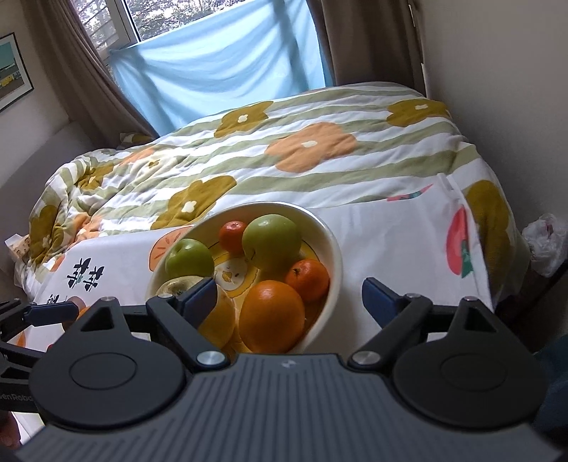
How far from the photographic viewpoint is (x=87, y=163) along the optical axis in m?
1.155

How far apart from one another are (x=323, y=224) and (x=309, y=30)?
4.573ft

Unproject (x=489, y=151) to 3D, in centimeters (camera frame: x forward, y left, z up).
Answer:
(69.8, -69.9, 23.0)

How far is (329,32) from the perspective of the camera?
1039 millimetres

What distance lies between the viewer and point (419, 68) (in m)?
1.033

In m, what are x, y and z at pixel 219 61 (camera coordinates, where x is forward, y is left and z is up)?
(1.305, 0.390, 0.907)

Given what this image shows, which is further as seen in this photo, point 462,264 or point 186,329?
point 462,264

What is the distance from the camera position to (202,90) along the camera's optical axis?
1.422 metres

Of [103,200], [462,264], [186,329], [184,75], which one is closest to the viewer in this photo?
[186,329]

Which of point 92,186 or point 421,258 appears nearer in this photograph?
point 421,258

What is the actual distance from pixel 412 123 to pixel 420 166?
226 mm

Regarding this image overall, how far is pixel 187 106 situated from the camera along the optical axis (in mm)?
1489

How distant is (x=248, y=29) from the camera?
1.180 metres

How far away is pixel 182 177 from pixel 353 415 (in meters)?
0.996

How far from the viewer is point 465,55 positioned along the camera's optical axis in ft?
2.082

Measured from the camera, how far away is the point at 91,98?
1.284 m

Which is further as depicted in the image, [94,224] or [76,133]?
[76,133]

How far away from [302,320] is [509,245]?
0.473m

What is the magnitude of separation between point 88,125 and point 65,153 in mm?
307

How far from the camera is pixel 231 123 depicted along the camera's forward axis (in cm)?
112.2

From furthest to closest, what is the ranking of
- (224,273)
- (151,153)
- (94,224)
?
1. (151,153)
2. (94,224)
3. (224,273)

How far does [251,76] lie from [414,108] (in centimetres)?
97.5

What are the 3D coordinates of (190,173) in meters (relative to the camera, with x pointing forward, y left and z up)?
(0.926, 0.358, 0.164)
